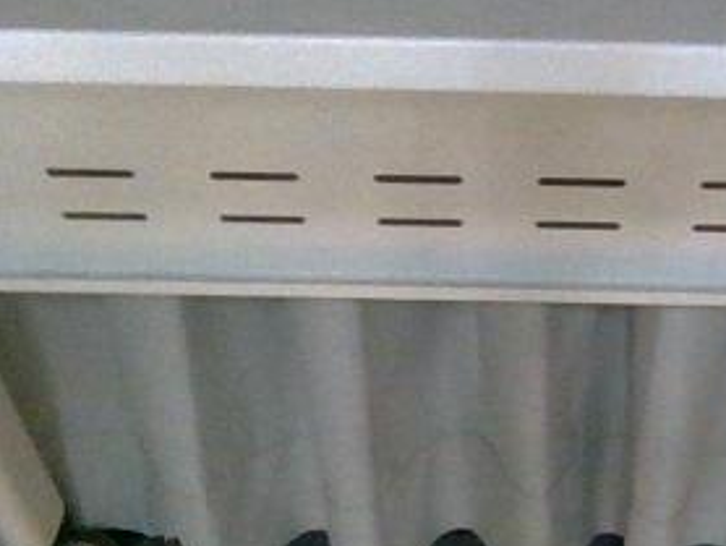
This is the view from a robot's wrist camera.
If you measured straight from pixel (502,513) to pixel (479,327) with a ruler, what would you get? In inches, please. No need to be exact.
Roughly 6 inches.

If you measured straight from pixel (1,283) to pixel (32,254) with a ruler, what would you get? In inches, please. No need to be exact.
Roughly 1 inch.

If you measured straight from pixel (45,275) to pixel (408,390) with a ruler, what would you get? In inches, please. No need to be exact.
Roughly 10 inches.

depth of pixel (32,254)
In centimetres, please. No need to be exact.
Roughly 60 centimetres.

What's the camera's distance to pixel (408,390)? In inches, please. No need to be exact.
Roughly 29 inches.

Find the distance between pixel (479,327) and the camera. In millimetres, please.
Roughly 723 millimetres.

